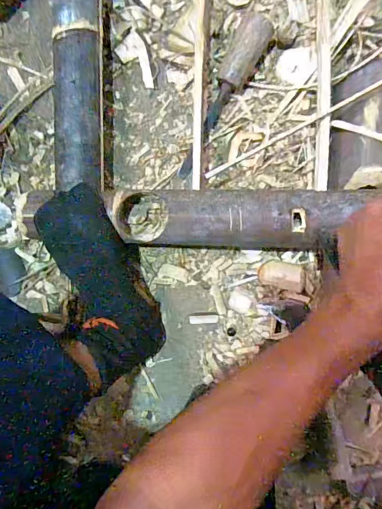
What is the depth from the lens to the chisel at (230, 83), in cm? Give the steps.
Edge pixels: (272, 23), (178, 173)
Real size parallel to the image plane ≈ 22.1 cm
Size in pixels = √((272 − 178)² + (173 − 23)²) = 177 px
Focal length ≈ 390 px
Depth = focal length × real size ÷ size in pixels = 390 × 22.1 ÷ 177 = 48.7 cm
